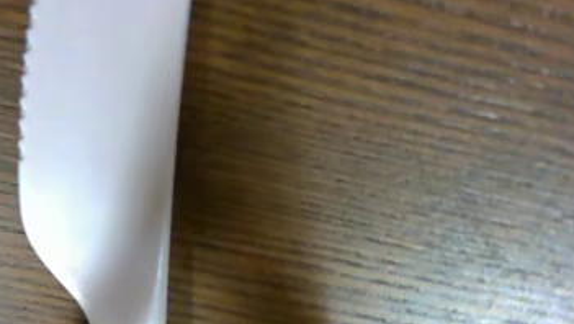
How far does the spot at pixel 260,49 lie from the point of view of this shot, in centimetres? 7.5 centimeters.
Please compute the straight-line distance between the spot at pixel 244,216 and the spot at pixel 422,110. In centimetres, please. 3.0 centimeters.
Measure the straight-line distance from the spot at pixel 466,71 to the spot at pixel 517,264. In centimetres, please. 3.5 centimeters.
How far is the spot at pixel 244,216 from where the picture was taken, in centimetres? 8.3 centimeters.
Give me the range from the camera to the spot at pixel 466,71. In centimetres, please. 8.0 centimeters.
